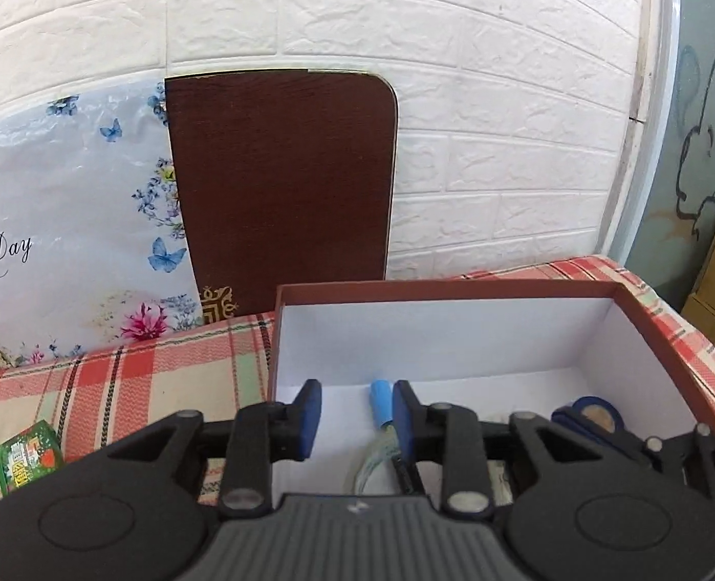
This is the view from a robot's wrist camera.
Need the farther of the spot at (x=661, y=356) and the spot at (x=494, y=173) from the camera. -> The spot at (x=494, y=173).
Distance of the spot at (x=222, y=394) from the lens? -> 28.9 centimeters.
I want to know how far the spot at (x=540, y=106) is from the camera. -> 41.3 centimeters.
What's the distance to the spot at (x=613, y=360) from the camera position? -> 27.2 centimeters.
How long would a straight line from the spot at (x=613, y=360) to the spot at (x=494, y=173) be? -> 27.2 centimeters.
what's the real distance the spot at (x=222, y=394) to the spot at (x=519, y=510) -> 27.8 centimeters.
distance camera the spot at (x=519, y=510) -> 5.2 centimeters.
Based on this photo, what's the distance between the spot at (x=458, y=152) and the spot at (x=661, y=356)? -> 30.2 centimeters.
